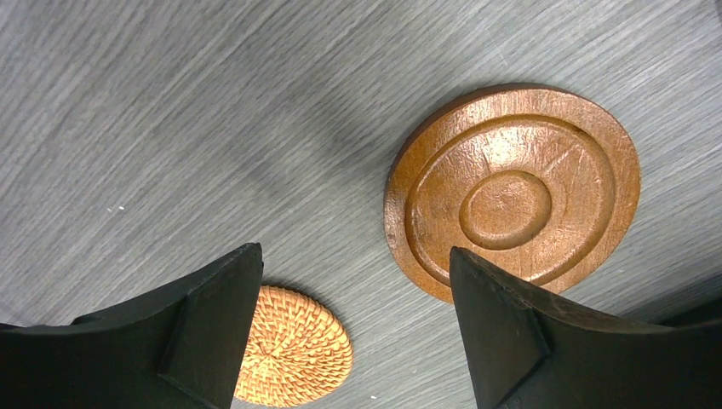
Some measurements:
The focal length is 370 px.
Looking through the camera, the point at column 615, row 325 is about 6 cm away.
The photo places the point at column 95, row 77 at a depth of 15 cm.
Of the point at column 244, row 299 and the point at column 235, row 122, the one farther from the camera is the point at column 235, row 122.
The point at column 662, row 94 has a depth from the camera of 15 cm.
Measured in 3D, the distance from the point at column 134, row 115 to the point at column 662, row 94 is 22 cm.
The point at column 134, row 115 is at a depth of 16 cm.
